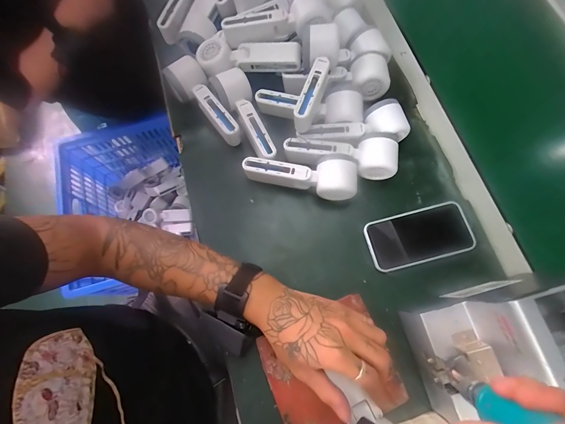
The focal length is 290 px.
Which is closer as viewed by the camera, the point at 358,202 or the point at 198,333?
the point at 358,202

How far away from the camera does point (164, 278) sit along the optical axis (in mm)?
340

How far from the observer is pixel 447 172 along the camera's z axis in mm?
443

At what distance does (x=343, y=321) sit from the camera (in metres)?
0.307

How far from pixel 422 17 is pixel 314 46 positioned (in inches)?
28.10

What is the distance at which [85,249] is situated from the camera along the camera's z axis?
1.035 ft

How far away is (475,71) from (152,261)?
122.4cm

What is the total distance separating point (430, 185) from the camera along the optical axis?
1.450 ft

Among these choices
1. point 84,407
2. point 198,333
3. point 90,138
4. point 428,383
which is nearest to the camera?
point 84,407

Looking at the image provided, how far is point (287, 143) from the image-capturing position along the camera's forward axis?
0.428 m

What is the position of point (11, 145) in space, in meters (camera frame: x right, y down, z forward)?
(-1.038, -0.257, 1.104)

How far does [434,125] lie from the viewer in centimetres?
46.7

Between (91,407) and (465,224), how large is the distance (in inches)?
19.26

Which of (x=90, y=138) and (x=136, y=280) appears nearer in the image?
(x=136, y=280)

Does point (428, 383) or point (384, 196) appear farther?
point (384, 196)

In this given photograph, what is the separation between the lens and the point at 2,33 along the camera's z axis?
1.408 feet

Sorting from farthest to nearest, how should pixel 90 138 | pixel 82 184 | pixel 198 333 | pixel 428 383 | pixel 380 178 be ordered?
pixel 82 184, pixel 90 138, pixel 198 333, pixel 380 178, pixel 428 383

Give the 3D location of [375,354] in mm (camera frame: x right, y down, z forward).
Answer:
(95, 145, 294)

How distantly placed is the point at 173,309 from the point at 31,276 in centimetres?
28.0

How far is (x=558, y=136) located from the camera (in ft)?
3.565

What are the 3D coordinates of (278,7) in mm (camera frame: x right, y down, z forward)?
(-6, -314, 442)

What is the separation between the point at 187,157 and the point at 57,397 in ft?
1.082

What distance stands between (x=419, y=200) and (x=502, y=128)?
0.999m
